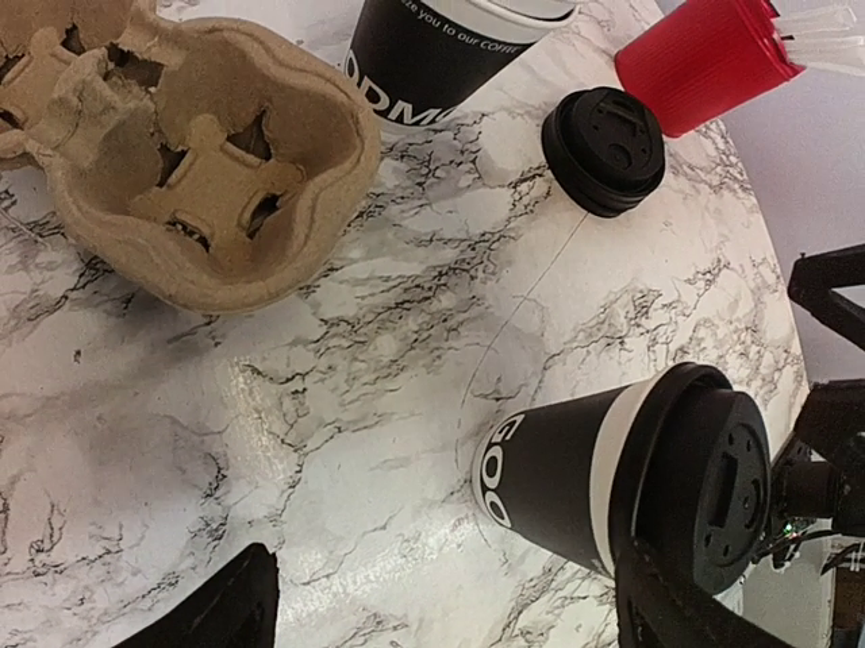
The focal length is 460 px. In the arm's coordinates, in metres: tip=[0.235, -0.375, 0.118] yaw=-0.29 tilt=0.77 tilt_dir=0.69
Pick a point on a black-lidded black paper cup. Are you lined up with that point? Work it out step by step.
Black-lidded black paper cup: pixel (562, 475)
Going straight down, the gripper lands at: (329, 497)
Gap right in the image ≈ 0.058 m
Gap up in the image ≈ 0.014 m
Image right, in the arm's axes = (cos(yaw), sin(yaw)) = (cos(-0.29), sin(-0.29)) = (0.958, -0.286)
Image up, in the arm's axes = (-sin(yaw), cos(yaw)) = (0.286, 0.958)
Move = gap right * image right + gap up * image up = 0.058 * (0.958, -0.286) + 0.014 * (0.286, 0.958) = (0.060, -0.003) m
Goal = tip + move = (0.235, -0.375) + (0.060, -0.003) = (0.295, -0.378) m
Distance to move = sqrt(0.060^2 + (-0.003)^2) = 0.060 m
Lined up (within 0.02 m)? 0.060 >= 0.02, so no
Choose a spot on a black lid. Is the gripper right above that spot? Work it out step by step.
Black lid: pixel (602, 135)
Going straight down, the gripper lands at: (329, 497)
Gap right in the image ≈ 0.157 m
Gap up in the image ≈ 0.206 m
Image right, in the arm's axes = (cos(yaw), sin(yaw)) = (cos(-0.29), sin(-0.29)) = (0.958, -0.286)
Image up, in the arm's axes = (-sin(yaw), cos(yaw)) = (0.286, 0.958)
Move = gap right * image right + gap up * image up = 0.157 * (0.958, -0.286) + 0.206 * (0.286, 0.958) = (0.209, 0.152) m
Goal = tip + move = (0.235, -0.375) + (0.209, 0.152) = (0.444, -0.223) m
Distance to move = sqrt(0.209^2 + 0.152^2) = 0.258 m
Lined up (within 0.02 m)? 0.258 >= 0.02, so no
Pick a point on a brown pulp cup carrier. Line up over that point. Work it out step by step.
Brown pulp cup carrier: pixel (208, 154)
Going straight down, the gripper lands at: (329, 497)
Gap right in the image ≈ -0.063 m
Gap up in the image ≈ 0.141 m
Image right, in the arm's axes = (cos(yaw), sin(yaw)) = (cos(-0.29), sin(-0.29)) = (0.958, -0.286)
Image up, in the arm's axes = (-sin(yaw), cos(yaw)) = (0.286, 0.958)
Move = gap right * image right + gap up * image up = -0.063 * (0.958, -0.286) + 0.141 * (0.286, 0.958) = (-0.020, 0.153) m
Goal = tip + move = (0.235, -0.375) + (-0.020, 0.153) = (0.215, -0.222) m
Distance to move = sqrt((-0.020)^2 + 0.153^2) = 0.154 m
Lined up before the move (within 0.02 m)? 0.154 >= 0.02, so no
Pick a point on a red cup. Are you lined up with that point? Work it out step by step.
Red cup: pixel (712, 54)
Going straight down, the gripper lands at: (329, 497)
Gap right in the image ≈ 0.260 m
Gap up in the image ≈ 0.304 m
Image right, in the arm's axes = (cos(yaw), sin(yaw)) = (cos(-0.29), sin(-0.29)) = (0.958, -0.286)
Image up, in the arm's axes = (-sin(yaw), cos(yaw)) = (0.286, 0.958)
Move = gap right * image right + gap up * image up = 0.260 * (0.958, -0.286) + 0.304 * (0.286, 0.958) = (0.336, 0.217) m
Goal = tip + move = (0.235, -0.375) + (0.336, 0.217) = (0.571, -0.158) m
Distance to move = sqrt(0.336^2 + 0.217^2) = 0.400 m
Lined up (within 0.02 m)? 0.400 >= 0.02, so no
